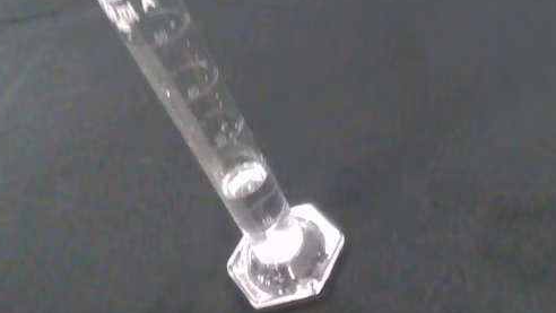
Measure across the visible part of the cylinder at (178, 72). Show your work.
True span ≈ 2.5 cm
Opposite edges: (153, 89), (209, 54)
Apparent span = √((209 − 153)² + (89 − 54)²) = 66 px
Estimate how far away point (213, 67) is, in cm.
27.8
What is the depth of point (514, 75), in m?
0.417
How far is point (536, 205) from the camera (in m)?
0.344
